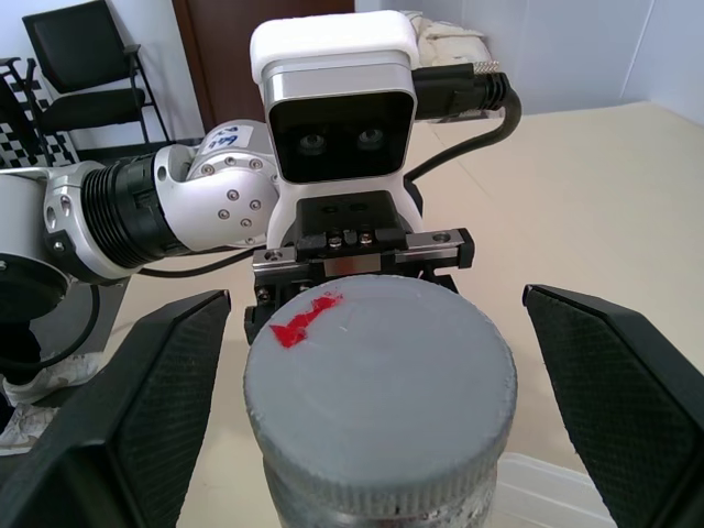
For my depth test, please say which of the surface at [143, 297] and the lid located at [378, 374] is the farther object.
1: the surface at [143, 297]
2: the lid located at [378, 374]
1

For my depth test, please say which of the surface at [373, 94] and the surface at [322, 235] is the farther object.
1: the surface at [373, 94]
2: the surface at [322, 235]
2

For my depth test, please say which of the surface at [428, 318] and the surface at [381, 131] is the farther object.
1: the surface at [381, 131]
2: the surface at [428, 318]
1

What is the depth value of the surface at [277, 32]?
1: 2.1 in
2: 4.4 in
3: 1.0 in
2

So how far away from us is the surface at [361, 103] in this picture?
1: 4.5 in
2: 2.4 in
1

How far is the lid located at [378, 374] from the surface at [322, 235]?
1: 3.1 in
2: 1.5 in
1

